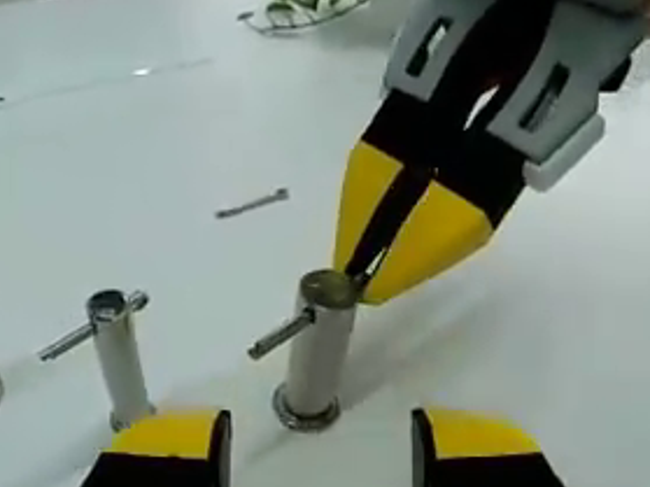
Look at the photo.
Query: quick check: the spot at (271, 227) or the spot at (201, 19) closer to cam?
[1] the spot at (201, 19)
[2] the spot at (271, 227)
Result: 2
Query: quick check: the spot at (646, 145) or the spot at (637, 217) closer to cam?
[1] the spot at (646, 145)
[2] the spot at (637, 217)
Result: 2
Query: quick check: the spot at (264, 33) or the spot at (497, 432) closer to cam?
[1] the spot at (264, 33)
[2] the spot at (497, 432)
Result: 2
Query: Not the pixel distance, the real one: how far is the spot at (637, 217) from the spot at (264, 33)?
[1] 39.2in
[2] 22.5in
[3] 68.5in
Result: 2
Query: What depth does the camera see the spot at (373, 455) at?
[1] 6.9in
[2] 14.8in
Result: 1
Query: Determine the distance from the spot at (497, 432) to the spot at (271, 227).
[1] 8.3in
[2] 14.7in
Result: 1
Query: Distance from the spot at (646, 145) to the spot at (373, 455)?
[1] 24.6in
[2] 53.9in
Result: 1
